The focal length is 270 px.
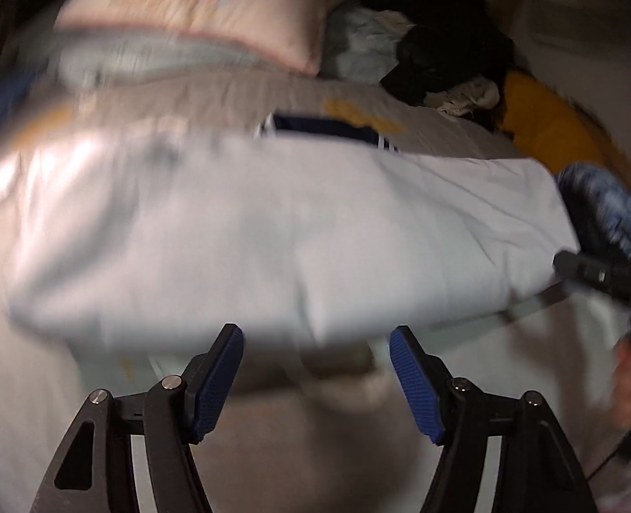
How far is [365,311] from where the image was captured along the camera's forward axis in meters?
0.138

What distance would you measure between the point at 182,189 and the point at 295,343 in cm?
12.2

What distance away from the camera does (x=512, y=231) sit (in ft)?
0.729

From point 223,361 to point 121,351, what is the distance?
73mm

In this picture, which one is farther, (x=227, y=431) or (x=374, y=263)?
(x=374, y=263)

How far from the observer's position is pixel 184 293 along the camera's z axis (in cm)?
12.2

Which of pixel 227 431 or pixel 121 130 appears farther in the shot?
pixel 121 130

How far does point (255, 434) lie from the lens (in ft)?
0.354

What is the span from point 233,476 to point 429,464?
3.92 inches

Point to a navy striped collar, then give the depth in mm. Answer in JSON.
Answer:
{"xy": [324, 127], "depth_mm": 274}

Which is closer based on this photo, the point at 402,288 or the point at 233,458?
the point at 233,458

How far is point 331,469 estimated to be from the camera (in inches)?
3.90

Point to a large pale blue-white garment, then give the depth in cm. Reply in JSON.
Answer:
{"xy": [279, 228], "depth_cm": 15.9}

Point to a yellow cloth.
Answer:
(550, 130)

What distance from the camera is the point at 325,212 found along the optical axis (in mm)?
174

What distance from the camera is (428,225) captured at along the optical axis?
0.185 metres

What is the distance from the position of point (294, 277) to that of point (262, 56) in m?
0.512

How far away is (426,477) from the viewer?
0.097 meters

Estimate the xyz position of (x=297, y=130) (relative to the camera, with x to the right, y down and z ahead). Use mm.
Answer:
(-19, -132, 262)

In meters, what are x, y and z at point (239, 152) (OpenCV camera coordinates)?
(-0.059, -0.081, 0.196)
